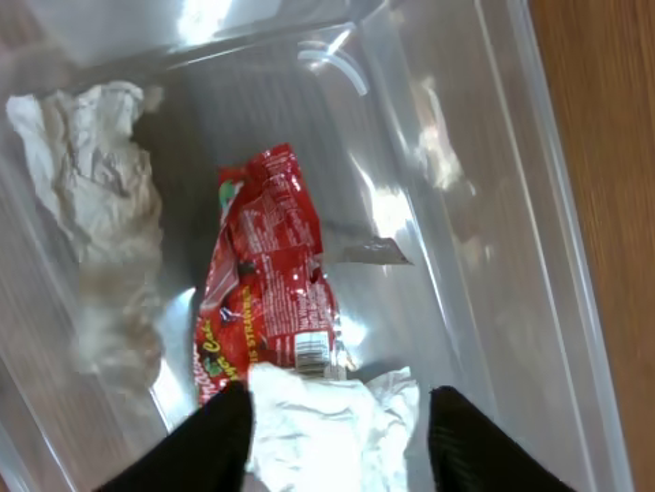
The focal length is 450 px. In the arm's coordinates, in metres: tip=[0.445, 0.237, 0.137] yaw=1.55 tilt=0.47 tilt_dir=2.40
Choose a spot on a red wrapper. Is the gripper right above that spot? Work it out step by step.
Red wrapper: pixel (268, 274)
Spot straight below the gripper: (261, 294)
Gap right in the picture ≈ 0.004 m
Gap up in the picture ≈ 0.010 m
Picture right, in the arm's axes = (cos(yaw), sin(yaw)) = (cos(1.55), sin(1.55)) = (0.021, 1.000)
Picture up, in the arm's axes = (-sin(yaw), cos(yaw)) = (-1.000, 0.021)
Move = gap right × picture right + gap up × picture up = 0.004 × (0.021, 1.000) + 0.010 × (-1.000, 0.021) = (-0.010, 0.004) m
Goal = tip + move = (0.445, 0.237) + (-0.010, 0.004) = (0.435, 0.241) m
Length of the move = √((-0.010)² + 0.004²) = 0.011 m
Lined up (within 0.02 m)? 0.011 < 0.02, so yes
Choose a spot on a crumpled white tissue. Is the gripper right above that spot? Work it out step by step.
Crumpled white tissue: pixel (329, 418)
Spot straight below the gripper: (261, 294)
Gap right in the picture ≈ 0.029 m
Gap up in the picture ≈ -0.056 m
Picture right, in the arm's axes = (cos(yaw), sin(yaw)) = (cos(1.55), sin(1.55)) = (0.021, 1.000)
Picture up, in the arm's axes = (-sin(yaw), cos(yaw)) = (-1.000, 0.021)
Move = gap right × picture right + gap up × picture up = 0.029 × (0.021, 1.000) + (-0.056) × (-1.000, 0.021) = (0.057, 0.028) m
Goal = tip + move = (0.445, 0.237) + (0.057, 0.028) = (0.502, 0.265) m
Length of the move = √(0.057² + 0.028²) = 0.064 m
Lined up (within 0.02 m)? 0.064 ≥ 0.02, so no
